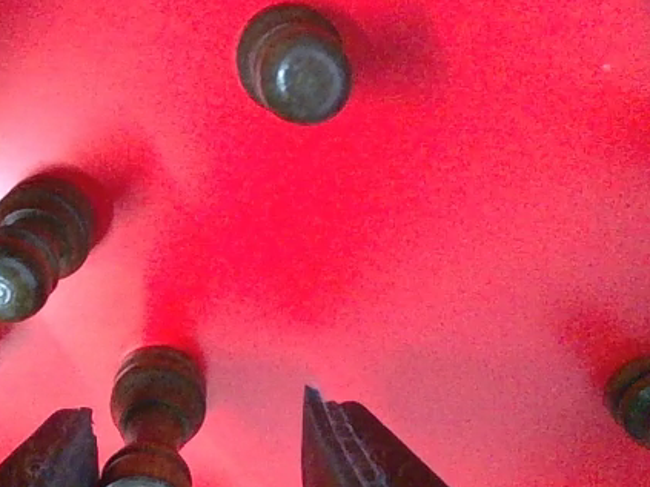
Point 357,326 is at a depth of 11 cm.
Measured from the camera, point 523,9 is 10 cm away.
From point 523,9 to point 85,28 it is 6 cm.
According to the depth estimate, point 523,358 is 12 cm from the camera.
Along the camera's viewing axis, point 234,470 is 12 cm out.
